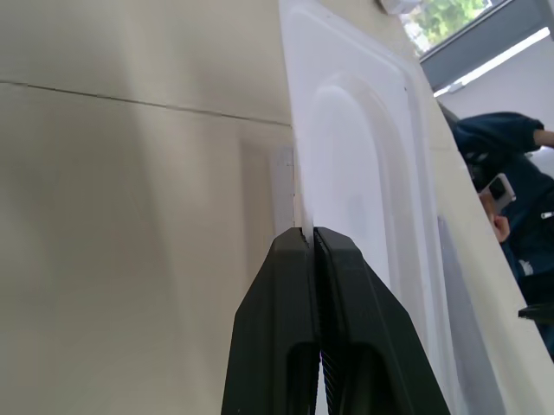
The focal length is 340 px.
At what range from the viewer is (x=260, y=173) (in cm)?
19.6

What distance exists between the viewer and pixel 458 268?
33.7 cm

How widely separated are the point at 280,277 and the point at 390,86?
0.515ft

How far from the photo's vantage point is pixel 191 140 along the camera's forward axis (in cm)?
17.1

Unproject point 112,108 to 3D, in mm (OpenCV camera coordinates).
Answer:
(-74, -45, 148)

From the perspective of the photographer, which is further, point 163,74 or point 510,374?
point 510,374

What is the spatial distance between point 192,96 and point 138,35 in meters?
0.040

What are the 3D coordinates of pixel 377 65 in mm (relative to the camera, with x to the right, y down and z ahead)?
(53, -77, 178)

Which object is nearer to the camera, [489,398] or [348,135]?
[348,135]

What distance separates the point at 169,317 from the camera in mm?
132

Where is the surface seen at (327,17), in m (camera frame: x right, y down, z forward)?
(0.021, -0.084, 0.146)

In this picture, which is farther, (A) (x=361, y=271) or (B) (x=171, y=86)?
(B) (x=171, y=86)

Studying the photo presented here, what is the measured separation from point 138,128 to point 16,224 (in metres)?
0.065

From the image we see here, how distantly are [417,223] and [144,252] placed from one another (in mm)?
138

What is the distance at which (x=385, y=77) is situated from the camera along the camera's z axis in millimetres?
183

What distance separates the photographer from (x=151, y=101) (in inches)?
6.41

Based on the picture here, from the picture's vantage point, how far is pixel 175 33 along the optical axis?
0.616ft

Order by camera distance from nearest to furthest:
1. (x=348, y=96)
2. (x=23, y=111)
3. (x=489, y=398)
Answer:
(x=23, y=111), (x=348, y=96), (x=489, y=398)

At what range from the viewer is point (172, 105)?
171mm

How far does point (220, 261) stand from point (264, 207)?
0.044 m

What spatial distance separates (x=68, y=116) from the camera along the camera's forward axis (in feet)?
0.440

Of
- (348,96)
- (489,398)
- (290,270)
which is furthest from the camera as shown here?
(489,398)

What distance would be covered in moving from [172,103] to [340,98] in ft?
0.277
